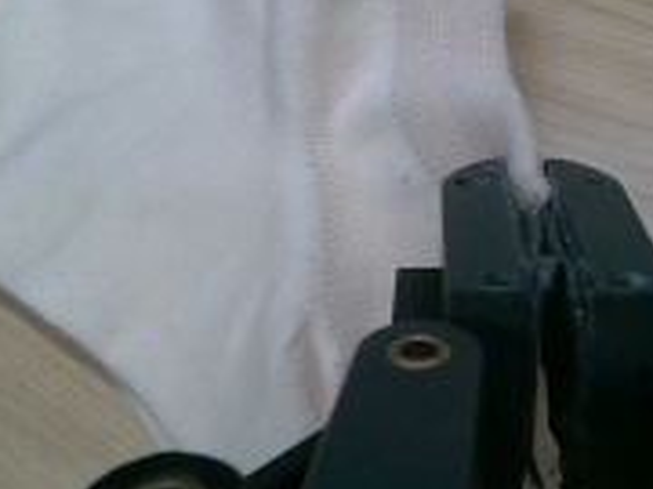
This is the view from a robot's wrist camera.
Question: How far back from the lens is pixel (59, 16)?
(1) 17.3 centimeters (2) 3.7 centimeters (3) 8.0 centimeters
Answer: (1) 17.3 centimeters

Question: Pixel (448, 335) — depth?
(1) 17.6 centimeters (2) 7.1 centimeters (3) 11.2 centimeters
Answer: (2) 7.1 centimeters

Question: Estimate how far pixel (128, 41) lies from pixel (59, 16) in the physical scene.
Answer: 2.0 centimeters

Question: What's the z-distance of pixel (487, 157) from the camera?
(1) 10.3 centimeters (2) 3.6 centimeters (3) 6.1 centimeters (4) 2.1 centimeters
Answer: (1) 10.3 centimeters

Question: Figure out the depth difference between pixel (128, 41) and the closer pixel (244, 425)
(1) 6.1 centimeters (2) 3.1 centimeters (3) 12.0 centimeters
Answer: (1) 6.1 centimeters

